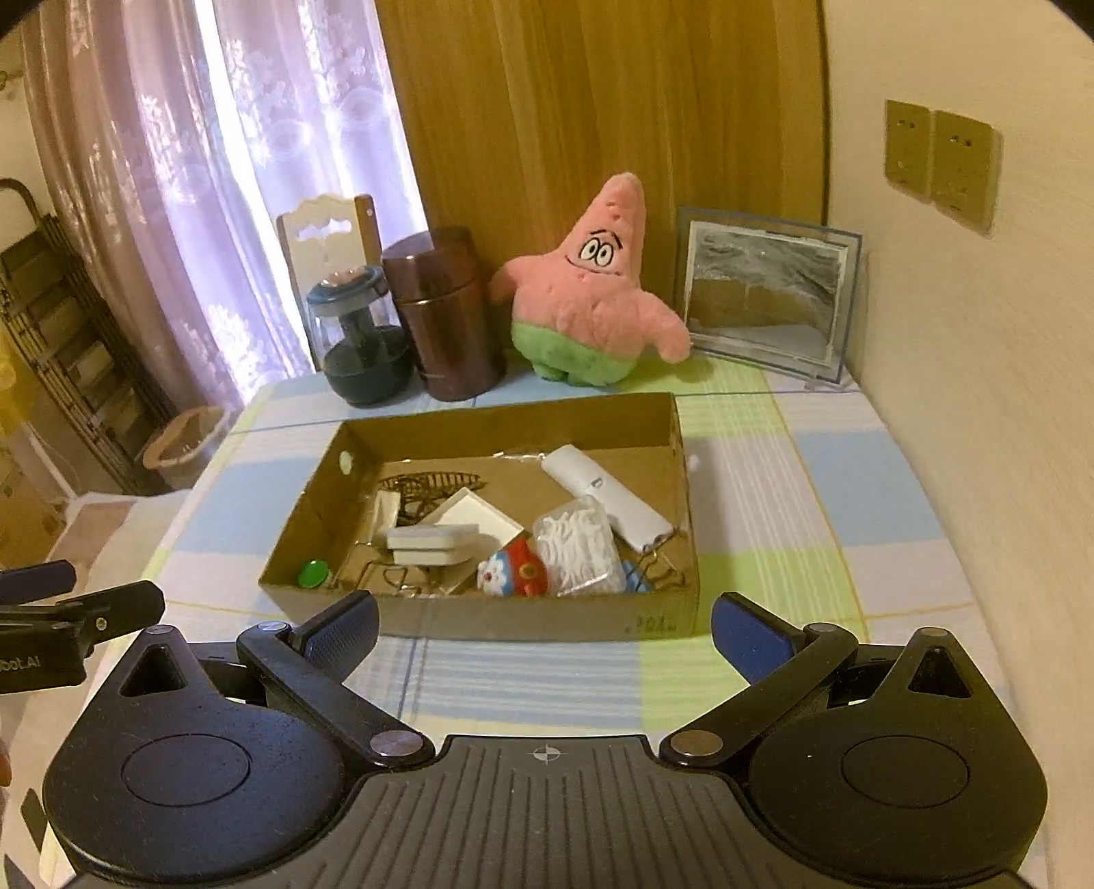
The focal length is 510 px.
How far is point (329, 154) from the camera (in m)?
1.183
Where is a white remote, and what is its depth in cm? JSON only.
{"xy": [571, 467], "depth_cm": 47.0}
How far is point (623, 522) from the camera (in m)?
0.420
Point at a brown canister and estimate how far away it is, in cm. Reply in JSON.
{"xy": [431, 269], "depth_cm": 51.6}
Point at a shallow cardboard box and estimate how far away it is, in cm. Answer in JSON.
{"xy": [632, 433], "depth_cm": 48.9}
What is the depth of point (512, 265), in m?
0.572
